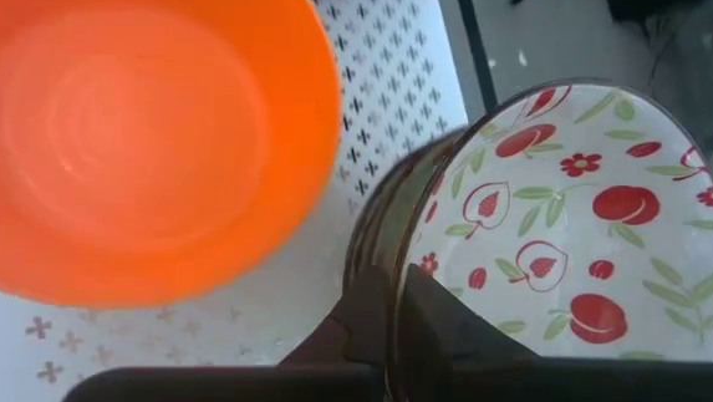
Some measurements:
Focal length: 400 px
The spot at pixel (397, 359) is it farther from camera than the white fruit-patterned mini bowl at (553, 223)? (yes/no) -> No
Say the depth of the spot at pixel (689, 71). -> ~210.9 cm
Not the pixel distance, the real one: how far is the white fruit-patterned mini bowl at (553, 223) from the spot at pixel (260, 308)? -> ~12.3 cm
